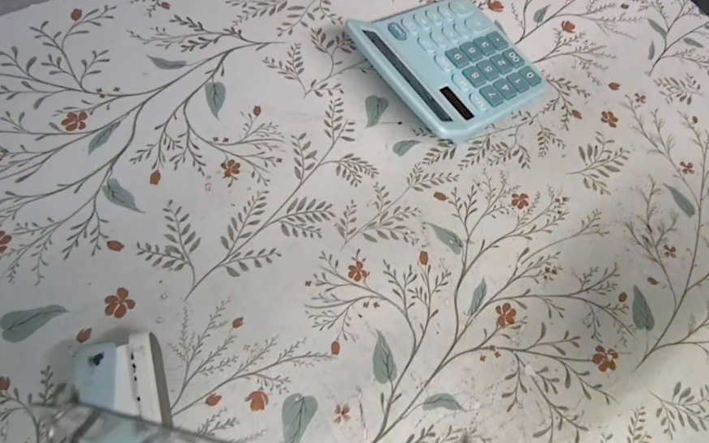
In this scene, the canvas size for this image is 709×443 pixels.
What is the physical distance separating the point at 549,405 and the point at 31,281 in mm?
325

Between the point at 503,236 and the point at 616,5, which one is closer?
the point at 503,236

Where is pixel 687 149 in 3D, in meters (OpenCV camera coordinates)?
(0.301, -0.061, 0.445)

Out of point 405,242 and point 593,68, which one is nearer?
point 405,242

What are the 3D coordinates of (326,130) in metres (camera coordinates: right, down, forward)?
(-0.017, -0.064, 0.428)

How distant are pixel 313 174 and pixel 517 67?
19.6cm

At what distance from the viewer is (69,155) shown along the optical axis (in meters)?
0.40

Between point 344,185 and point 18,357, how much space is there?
0.21m

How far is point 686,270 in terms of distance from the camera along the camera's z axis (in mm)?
391

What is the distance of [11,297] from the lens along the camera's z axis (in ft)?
1.18

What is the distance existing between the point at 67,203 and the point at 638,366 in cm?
39.4

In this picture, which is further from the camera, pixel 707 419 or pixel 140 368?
pixel 707 419

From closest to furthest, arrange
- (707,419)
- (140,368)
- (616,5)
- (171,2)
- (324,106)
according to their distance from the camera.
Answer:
(140,368), (707,419), (324,106), (171,2), (616,5)

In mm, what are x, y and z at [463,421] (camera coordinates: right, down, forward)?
(70, 117, 335)

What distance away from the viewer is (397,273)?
0.38 metres

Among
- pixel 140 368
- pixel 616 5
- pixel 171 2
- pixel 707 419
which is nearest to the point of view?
pixel 140 368

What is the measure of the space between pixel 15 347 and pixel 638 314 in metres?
0.40

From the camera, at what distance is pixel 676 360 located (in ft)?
1.17

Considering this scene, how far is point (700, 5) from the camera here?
22.93 inches

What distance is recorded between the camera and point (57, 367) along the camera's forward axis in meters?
0.34

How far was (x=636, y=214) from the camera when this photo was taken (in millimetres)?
412

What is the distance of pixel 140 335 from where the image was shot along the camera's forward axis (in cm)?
32.6

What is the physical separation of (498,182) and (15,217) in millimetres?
321
